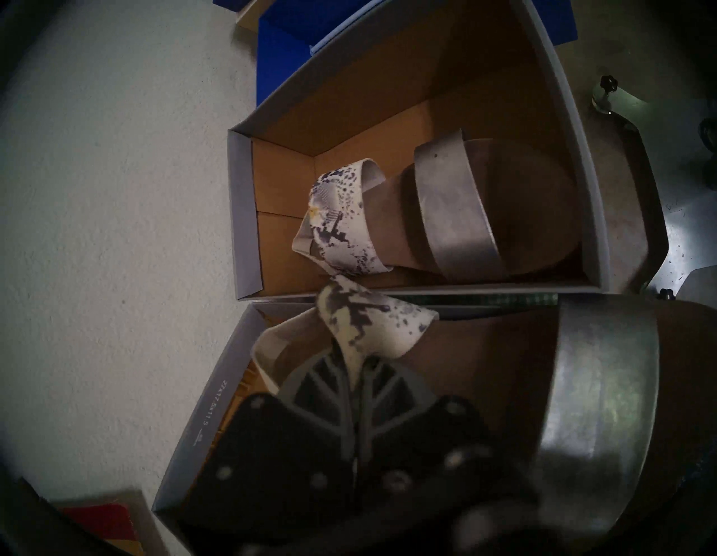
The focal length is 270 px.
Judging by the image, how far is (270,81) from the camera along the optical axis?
287mm

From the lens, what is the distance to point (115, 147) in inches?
8.73

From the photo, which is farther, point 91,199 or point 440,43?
point 91,199

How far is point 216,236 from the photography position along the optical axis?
0.305 meters

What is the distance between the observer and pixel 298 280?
0.301 meters

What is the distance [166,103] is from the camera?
0.265 m

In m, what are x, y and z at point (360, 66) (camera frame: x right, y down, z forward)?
(0.003, -0.157, 0.188)

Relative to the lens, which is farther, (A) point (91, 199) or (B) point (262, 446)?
(A) point (91, 199)

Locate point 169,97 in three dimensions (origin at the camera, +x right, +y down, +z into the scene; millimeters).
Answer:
(-215, -206, 268)

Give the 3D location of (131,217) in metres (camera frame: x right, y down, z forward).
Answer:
(-0.217, -0.057, 0.234)

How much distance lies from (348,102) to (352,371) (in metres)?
0.233

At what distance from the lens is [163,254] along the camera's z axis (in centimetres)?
25.6

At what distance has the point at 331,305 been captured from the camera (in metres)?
0.107

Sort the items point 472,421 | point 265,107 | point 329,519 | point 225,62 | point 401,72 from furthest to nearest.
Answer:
point 225,62
point 265,107
point 401,72
point 472,421
point 329,519

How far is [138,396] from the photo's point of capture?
218 millimetres

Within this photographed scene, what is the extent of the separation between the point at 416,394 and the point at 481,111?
0.220 m

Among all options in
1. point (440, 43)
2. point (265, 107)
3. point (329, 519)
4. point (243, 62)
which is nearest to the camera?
point (329, 519)

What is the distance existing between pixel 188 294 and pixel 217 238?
73mm

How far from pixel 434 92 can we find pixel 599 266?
20.7 cm

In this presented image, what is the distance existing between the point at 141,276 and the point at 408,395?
0.898 ft

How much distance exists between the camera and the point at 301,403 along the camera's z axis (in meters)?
0.080

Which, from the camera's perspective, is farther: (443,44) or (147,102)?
(147,102)

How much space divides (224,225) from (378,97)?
0.219 meters
